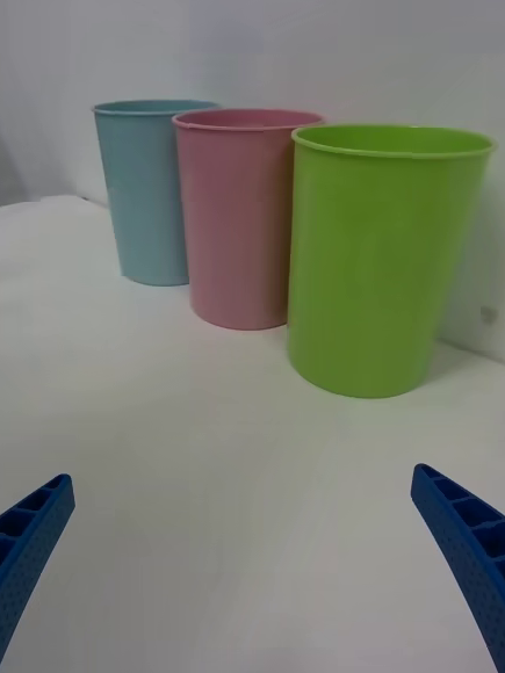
**Farther one, the point at [56, 138] or the point at [187, 85]?**
the point at [56, 138]

**What's the depth to the point at [7, 163]?**
about 1.243 m

**Tell me the distance from the camera to the point at [491, 578].**
about 0.092 m

**what is distance of the point at [105, 163] to the camera**
about 0.588 m

